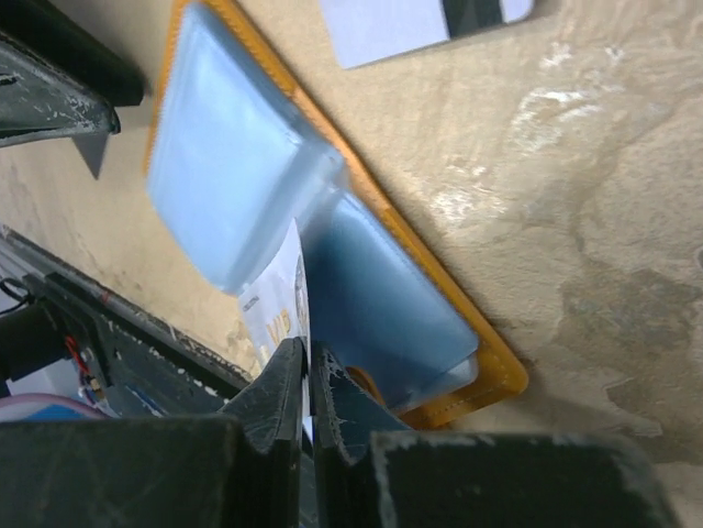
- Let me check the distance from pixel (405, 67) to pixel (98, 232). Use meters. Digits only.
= 0.271
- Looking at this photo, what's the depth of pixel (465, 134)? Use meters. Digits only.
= 0.111
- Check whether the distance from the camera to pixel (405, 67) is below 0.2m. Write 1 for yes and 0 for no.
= 1
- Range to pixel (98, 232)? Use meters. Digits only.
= 0.311
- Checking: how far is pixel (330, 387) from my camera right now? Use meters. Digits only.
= 0.099
